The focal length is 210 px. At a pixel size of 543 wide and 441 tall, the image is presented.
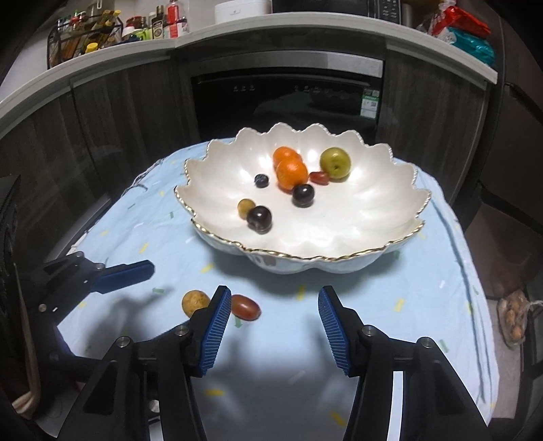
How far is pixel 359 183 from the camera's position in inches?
11.20

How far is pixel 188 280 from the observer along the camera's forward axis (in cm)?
19.4

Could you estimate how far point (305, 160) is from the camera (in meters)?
0.323

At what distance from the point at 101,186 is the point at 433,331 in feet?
2.274

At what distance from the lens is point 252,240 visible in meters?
0.218

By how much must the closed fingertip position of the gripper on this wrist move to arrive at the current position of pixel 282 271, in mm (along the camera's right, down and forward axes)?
(5, -8, 24)

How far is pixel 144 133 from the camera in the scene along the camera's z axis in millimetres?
485

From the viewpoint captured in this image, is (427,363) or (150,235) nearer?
(427,363)

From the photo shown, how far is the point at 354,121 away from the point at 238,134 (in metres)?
0.366

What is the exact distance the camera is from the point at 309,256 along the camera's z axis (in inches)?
7.86

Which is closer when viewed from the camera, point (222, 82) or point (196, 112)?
point (222, 82)

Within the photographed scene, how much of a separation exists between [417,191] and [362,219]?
0.251ft

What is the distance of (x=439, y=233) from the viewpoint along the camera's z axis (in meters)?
0.221

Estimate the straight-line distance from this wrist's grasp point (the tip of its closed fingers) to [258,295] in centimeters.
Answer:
5.9

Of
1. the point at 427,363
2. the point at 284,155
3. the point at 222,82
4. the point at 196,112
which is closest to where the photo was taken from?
the point at 427,363

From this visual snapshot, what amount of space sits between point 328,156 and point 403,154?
381 millimetres

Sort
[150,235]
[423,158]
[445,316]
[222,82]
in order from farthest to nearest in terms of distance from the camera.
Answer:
[222,82]
[423,158]
[150,235]
[445,316]

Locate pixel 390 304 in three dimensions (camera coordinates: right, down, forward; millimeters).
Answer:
(107, 66, 164)

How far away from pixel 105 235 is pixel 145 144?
0.406 meters

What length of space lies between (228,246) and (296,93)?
524 mm

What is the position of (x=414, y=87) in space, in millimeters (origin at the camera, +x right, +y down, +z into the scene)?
(359, -374, 343)

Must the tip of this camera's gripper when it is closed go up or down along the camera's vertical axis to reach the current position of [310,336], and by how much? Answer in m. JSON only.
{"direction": "down", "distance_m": 0.046}

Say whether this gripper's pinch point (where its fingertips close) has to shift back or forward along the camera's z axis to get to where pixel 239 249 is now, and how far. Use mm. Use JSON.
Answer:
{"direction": "forward", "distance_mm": 20}

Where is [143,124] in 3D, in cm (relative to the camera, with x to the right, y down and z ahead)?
(-38.8, -32.5, 46.8)

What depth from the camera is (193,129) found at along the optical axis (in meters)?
0.658

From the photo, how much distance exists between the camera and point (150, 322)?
159 millimetres

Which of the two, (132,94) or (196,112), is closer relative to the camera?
(132,94)
